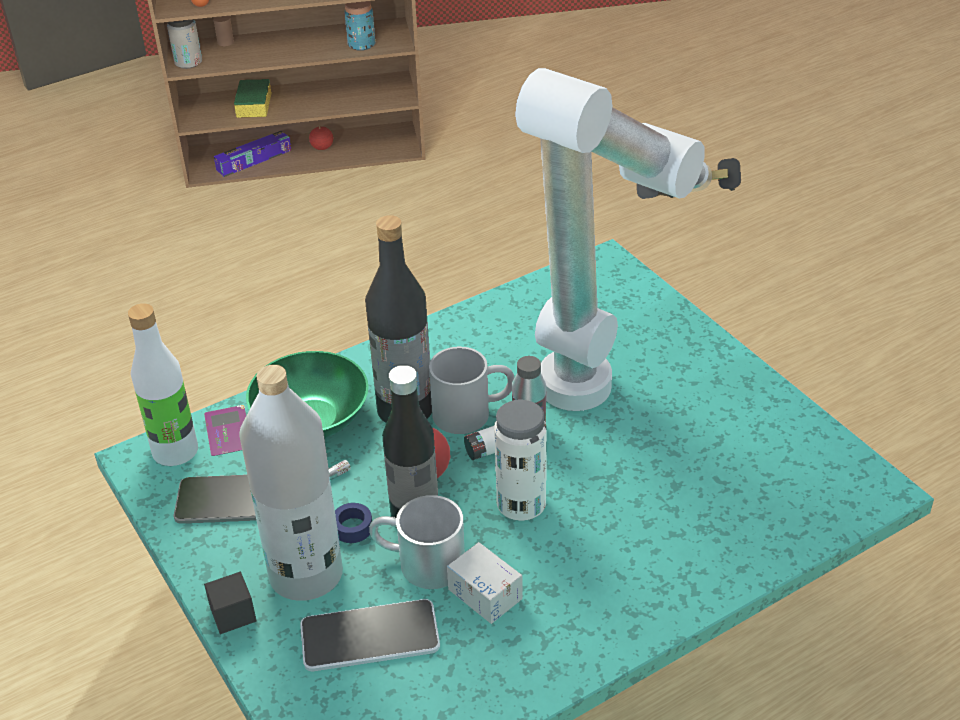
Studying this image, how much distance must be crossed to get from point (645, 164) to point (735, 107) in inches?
79.31

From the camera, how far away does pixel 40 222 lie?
321.8 cm

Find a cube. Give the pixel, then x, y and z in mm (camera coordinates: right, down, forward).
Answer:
(230, 602), at (-278, 271, 1495)

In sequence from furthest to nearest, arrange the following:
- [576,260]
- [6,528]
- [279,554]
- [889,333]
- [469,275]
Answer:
[469,275] → [889,333] → [6,528] → [576,260] → [279,554]

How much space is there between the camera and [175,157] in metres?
3.420

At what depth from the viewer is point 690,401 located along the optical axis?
1785 millimetres

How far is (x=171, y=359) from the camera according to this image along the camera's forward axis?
164.0cm

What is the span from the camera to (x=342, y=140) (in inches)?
135.59

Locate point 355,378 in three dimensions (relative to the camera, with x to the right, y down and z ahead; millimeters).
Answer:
(-166, 25, 1786)

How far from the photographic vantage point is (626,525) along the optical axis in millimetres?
1622

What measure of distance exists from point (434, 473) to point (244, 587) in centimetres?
25.5

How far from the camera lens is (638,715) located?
213.0 centimetres

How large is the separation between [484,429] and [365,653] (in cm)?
35.6

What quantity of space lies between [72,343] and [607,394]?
150.8 cm

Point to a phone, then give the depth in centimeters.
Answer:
(369, 635), 149.9 centimeters

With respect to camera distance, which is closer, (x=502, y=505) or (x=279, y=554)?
(x=279, y=554)

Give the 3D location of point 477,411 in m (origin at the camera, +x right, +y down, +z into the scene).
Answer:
(-0.003, 0.067, 1.735)

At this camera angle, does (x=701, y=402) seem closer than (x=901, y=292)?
Yes

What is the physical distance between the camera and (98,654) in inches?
88.59
